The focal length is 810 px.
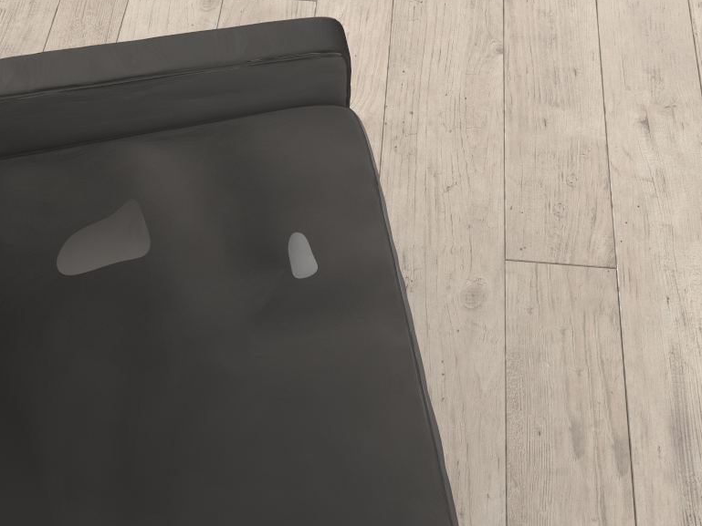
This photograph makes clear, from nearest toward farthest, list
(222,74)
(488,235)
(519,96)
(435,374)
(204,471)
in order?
(204,471), (222,74), (435,374), (488,235), (519,96)

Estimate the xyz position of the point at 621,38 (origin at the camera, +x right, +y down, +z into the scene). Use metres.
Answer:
(0.61, -0.51, 1.79)

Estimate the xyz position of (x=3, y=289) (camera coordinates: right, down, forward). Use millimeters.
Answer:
(-426, 31, 1004)

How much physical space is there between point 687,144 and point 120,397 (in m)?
1.29

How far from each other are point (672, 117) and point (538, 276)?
0.49 metres

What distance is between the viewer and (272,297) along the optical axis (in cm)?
98

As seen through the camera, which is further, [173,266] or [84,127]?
[84,127]

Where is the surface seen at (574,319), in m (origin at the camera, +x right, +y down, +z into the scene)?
(0.42, 0.11, 1.53)

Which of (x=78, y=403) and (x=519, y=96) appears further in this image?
(x=519, y=96)

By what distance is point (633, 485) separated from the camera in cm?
142

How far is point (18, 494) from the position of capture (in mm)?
913

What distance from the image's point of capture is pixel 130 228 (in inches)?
40.3

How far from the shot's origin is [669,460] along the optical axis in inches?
56.4

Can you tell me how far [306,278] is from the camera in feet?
3.25

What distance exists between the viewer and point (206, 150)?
3.60 feet

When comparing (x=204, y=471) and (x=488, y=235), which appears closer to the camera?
(x=204, y=471)

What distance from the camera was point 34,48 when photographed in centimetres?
177

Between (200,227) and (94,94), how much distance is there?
228mm

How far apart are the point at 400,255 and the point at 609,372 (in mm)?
441

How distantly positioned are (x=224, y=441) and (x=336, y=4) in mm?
1207

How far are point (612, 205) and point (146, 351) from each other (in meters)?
1.04

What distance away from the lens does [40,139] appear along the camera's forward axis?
1.12 m

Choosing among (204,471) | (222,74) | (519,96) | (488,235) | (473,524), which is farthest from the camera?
(519,96)
